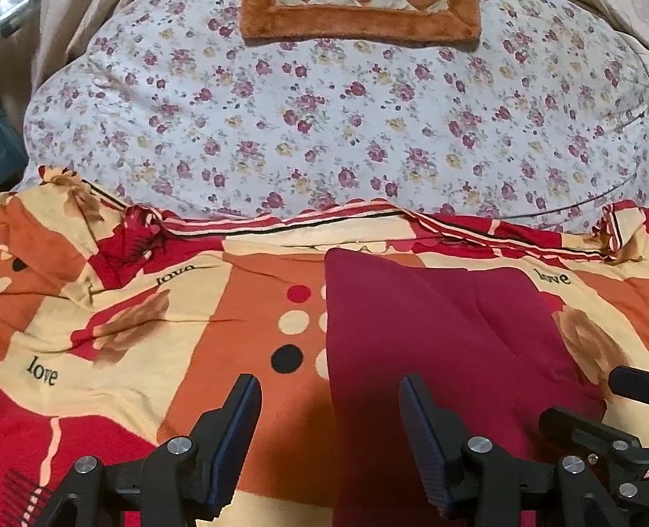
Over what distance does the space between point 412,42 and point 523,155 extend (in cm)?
26.1

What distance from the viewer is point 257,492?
0.175 meters

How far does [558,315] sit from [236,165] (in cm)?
48.3

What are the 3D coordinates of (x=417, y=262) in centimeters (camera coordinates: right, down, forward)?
(11.8, -0.2, 40.8)

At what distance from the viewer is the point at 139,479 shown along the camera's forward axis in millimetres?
60

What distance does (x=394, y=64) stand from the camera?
0.457 meters

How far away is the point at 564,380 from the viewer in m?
0.161

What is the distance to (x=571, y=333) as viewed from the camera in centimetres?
27.4

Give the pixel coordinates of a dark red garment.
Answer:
[418, 365]

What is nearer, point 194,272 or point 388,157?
point 194,272

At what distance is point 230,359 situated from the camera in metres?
0.271

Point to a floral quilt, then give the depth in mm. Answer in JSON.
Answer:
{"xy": [332, 123], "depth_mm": 469}

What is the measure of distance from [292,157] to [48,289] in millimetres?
395

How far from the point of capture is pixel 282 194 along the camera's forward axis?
486mm

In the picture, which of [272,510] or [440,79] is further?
[440,79]

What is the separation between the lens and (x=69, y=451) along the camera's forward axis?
0.179 meters

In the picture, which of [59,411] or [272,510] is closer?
[272,510]

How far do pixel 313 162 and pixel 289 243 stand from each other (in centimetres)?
12.6

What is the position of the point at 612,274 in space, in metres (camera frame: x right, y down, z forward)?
(0.472, 0.003, 0.392)
